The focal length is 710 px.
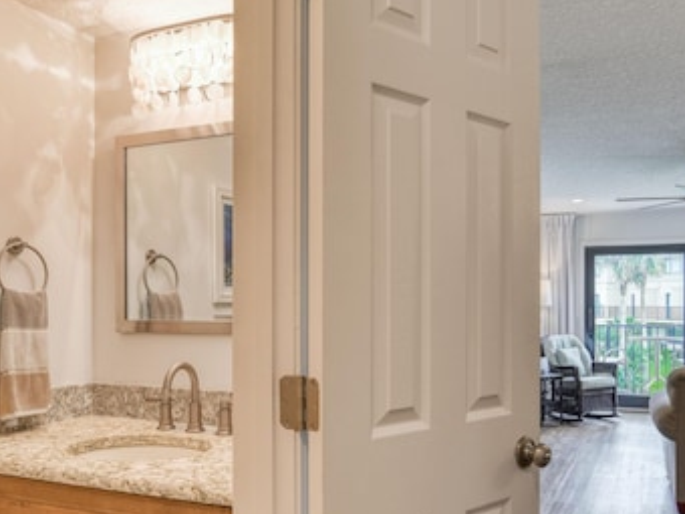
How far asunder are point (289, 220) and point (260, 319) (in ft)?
0.59

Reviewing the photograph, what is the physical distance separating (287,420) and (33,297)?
4.51 ft

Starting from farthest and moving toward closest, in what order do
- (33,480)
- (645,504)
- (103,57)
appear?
1. (645,504)
2. (103,57)
3. (33,480)

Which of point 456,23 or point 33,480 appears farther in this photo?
point 33,480

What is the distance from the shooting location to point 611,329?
853cm

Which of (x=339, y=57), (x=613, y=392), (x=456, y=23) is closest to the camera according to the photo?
(x=339, y=57)

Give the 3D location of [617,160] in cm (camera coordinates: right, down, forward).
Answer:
(215, -75, 548)

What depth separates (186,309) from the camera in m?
2.33

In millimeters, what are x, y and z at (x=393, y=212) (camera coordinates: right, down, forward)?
(94, -78, 1287)

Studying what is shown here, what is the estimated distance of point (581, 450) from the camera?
19.4 feet

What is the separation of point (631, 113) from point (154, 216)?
303cm

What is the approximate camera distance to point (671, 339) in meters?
8.17

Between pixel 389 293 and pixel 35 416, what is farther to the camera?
pixel 35 416

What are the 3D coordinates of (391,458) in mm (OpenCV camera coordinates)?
(89, 359, 1246)

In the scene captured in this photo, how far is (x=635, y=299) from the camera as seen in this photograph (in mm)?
8433

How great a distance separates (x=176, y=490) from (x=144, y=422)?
85 cm

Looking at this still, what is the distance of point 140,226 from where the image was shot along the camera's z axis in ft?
7.99

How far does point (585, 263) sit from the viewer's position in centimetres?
866

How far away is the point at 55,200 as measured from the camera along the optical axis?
7.93 feet

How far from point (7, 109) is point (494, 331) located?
1.68 metres

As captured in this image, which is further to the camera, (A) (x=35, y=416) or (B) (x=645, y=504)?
(B) (x=645, y=504)

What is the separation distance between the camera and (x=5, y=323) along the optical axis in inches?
85.7

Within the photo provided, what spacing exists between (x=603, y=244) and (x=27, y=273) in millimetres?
7493
